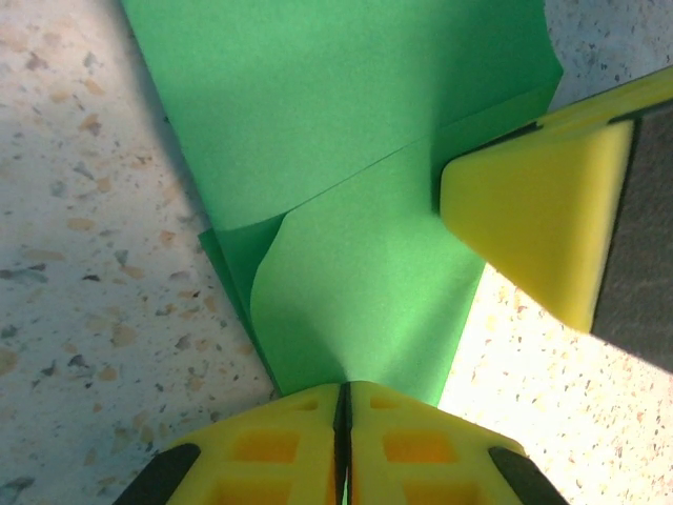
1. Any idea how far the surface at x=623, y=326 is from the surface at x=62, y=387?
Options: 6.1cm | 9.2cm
9.2cm
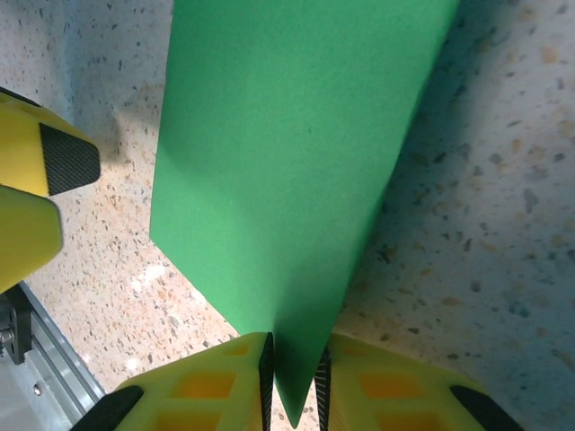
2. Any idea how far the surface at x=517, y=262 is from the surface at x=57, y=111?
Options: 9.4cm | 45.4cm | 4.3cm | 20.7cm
20.7cm
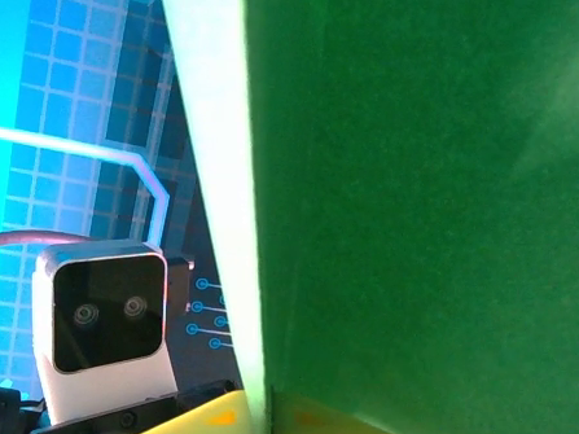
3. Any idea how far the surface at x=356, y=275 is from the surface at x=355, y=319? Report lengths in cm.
1.2cm
